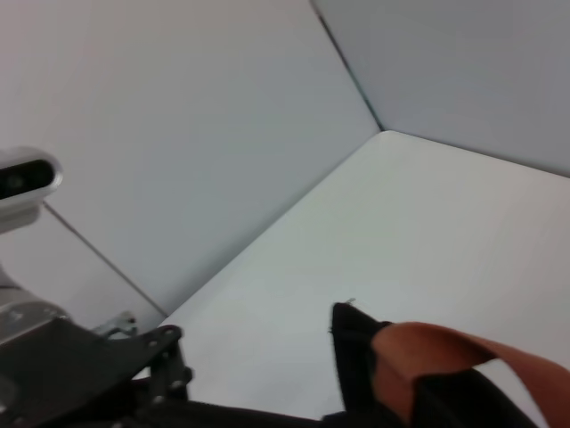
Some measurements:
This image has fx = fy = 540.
<question>I'd like the distance from the camera to the spot at (21, 242).</question>
<answer>653 millimetres</answer>
<question>Report the depth value at the spot at (399, 185).</question>
<answer>660 millimetres</answer>
<question>what depth is the spot at (418, 193) at</question>
<answer>626 millimetres</answer>
